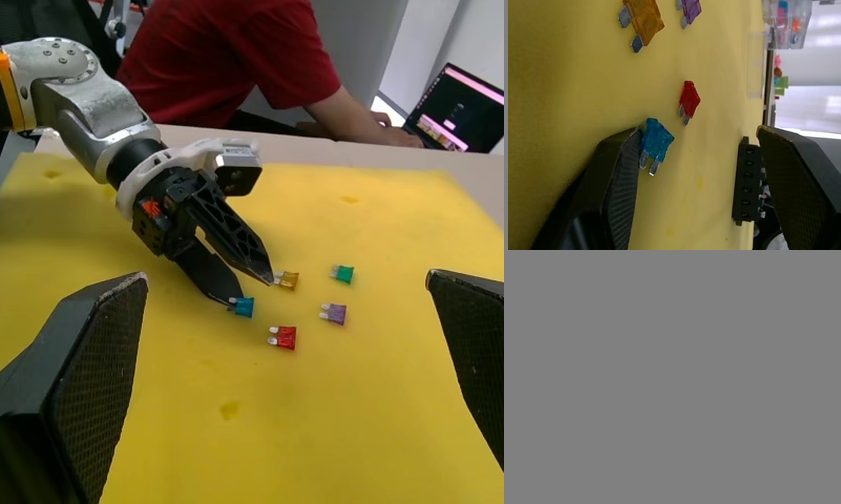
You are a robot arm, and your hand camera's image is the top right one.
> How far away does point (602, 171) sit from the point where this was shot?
approximately 6.1 centimetres
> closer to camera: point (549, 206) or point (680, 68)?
point (549, 206)
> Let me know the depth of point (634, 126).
approximately 9.4 centimetres
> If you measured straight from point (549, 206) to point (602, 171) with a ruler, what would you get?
approximately 1.6 centimetres
